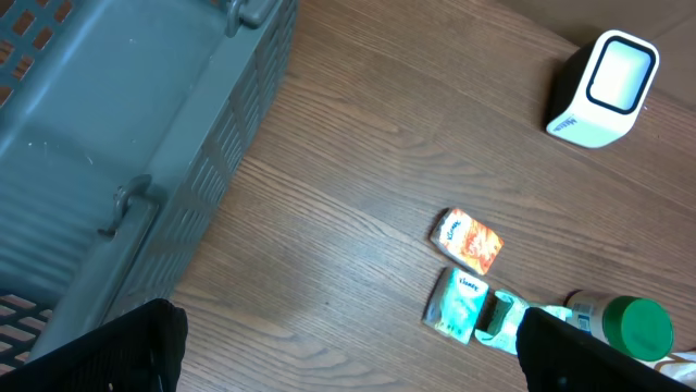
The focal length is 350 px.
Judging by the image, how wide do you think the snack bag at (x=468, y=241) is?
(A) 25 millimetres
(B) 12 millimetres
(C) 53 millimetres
C
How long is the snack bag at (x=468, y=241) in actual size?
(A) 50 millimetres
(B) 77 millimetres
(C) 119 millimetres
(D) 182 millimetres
B
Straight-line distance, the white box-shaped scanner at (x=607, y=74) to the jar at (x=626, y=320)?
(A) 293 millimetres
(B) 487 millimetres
A
